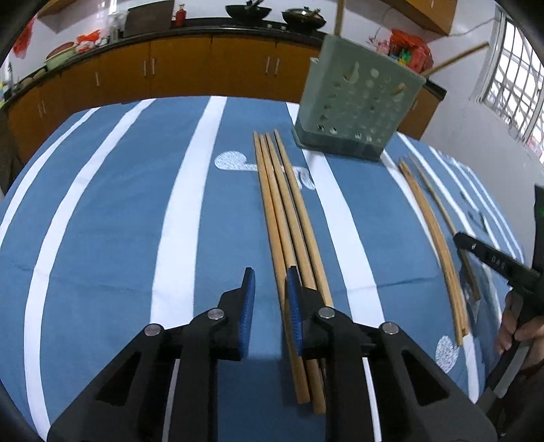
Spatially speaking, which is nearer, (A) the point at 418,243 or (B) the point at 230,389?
(B) the point at 230,389

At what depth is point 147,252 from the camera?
12.8 cm

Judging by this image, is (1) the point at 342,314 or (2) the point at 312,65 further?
(2) the point at 312,65

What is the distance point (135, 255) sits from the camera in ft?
0.41

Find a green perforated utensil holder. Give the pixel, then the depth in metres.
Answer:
(357, 105), 0.197 metres

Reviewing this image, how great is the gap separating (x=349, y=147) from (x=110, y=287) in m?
0.29

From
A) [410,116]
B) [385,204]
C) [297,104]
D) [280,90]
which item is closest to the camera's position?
[385,204]

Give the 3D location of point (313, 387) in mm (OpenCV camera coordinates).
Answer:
(24, 95, 89)

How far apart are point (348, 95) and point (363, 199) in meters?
0.12

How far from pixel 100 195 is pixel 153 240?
8.5 cm

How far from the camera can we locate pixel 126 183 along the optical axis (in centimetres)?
16.1

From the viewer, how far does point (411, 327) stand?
0.12m

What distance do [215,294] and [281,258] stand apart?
0.05 meters

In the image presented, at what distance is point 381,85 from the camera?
172mm

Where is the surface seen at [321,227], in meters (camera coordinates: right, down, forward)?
(0.042, 0.006, 0.170)

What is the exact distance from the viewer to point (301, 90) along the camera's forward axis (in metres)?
1.18

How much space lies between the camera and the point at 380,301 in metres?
0.14

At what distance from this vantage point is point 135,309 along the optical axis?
4.01 inches
